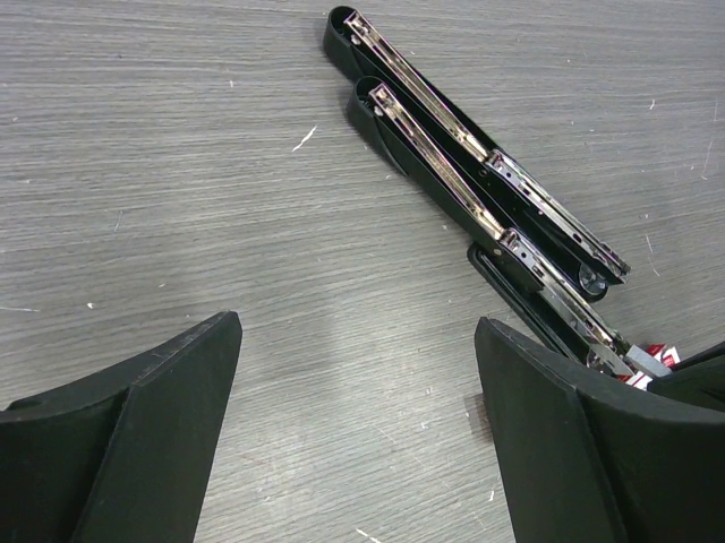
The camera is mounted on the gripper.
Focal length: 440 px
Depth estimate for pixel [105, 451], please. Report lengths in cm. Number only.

7.2

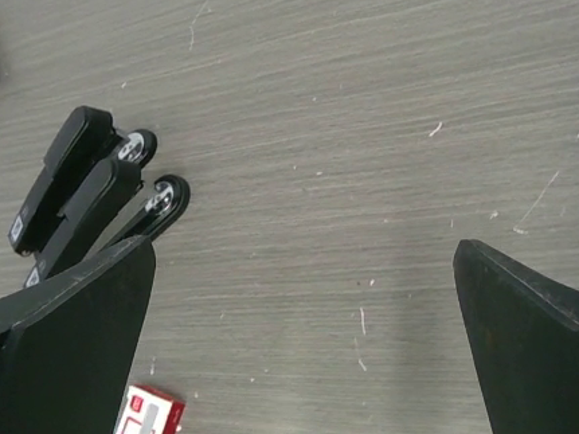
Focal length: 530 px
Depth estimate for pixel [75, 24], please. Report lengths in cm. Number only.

58.9

